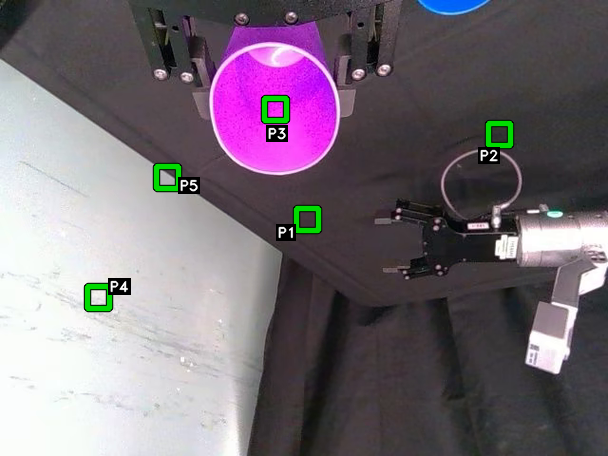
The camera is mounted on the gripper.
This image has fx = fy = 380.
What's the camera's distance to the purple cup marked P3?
Approximately 19.8 centimeters.
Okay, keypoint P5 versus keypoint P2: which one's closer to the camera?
It looks like keypoint P2 is nearer.
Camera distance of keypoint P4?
Somewhere near 67.9 centimeters.
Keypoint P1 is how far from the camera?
That's 62.2 centimeters.
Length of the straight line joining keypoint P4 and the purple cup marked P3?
Looks like 62.9 centimeters.
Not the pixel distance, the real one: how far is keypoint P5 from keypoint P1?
My estimate is 42.8 centimeters.
